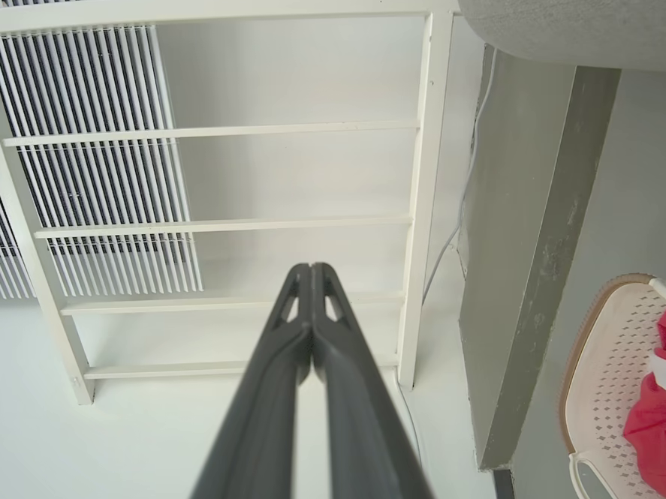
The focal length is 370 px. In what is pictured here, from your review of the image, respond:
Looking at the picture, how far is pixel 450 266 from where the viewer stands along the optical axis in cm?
112.4

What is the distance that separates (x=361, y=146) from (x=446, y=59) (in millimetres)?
344

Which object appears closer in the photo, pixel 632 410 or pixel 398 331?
pixel 632 410

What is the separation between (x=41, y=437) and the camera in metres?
0.90

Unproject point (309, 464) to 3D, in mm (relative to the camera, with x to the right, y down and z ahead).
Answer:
(-56, 531, 908)

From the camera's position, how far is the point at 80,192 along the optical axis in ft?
2.53

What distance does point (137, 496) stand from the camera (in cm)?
86.1

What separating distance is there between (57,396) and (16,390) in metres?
0.13

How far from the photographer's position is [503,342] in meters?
0.83

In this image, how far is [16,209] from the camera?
0.72 meters

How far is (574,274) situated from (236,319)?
79.4 cm

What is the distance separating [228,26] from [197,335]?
2.610 ft

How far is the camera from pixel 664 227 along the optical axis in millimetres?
527

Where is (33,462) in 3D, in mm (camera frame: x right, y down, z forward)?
(-773, 556, 871)

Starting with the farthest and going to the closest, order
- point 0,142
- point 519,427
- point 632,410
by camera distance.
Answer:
point 519,427, point 0,142, point 632,410

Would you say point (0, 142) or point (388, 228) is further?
point (388, 228)

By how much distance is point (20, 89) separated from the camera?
68.2 cm

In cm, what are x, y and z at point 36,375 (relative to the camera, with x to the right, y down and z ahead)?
(-83.2, 35.7, 95.7)

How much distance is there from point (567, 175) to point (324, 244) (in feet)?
2.02

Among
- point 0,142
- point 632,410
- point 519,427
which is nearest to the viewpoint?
point 632,410

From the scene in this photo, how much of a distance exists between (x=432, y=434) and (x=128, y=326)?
867mm

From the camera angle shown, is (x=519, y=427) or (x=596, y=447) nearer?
(x=596, y=447)

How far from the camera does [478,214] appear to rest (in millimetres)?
931
